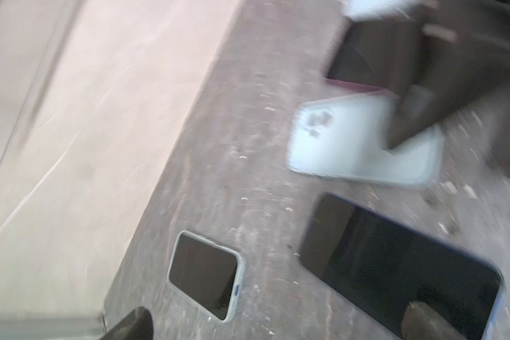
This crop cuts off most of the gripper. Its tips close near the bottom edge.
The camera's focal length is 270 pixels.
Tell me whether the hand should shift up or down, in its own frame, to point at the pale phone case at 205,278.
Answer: For pointing at the pale phone case at 205,278, the required vertical shift in gripper coordinates is down.
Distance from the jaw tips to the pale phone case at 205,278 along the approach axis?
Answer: Along the tool axis, the pale phone case at 205,278 sits beyond the tool tip by 7.4 inches.
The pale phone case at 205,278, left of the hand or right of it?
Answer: Relative to the end effector, the pale phone case at 205,278 falls on the left.
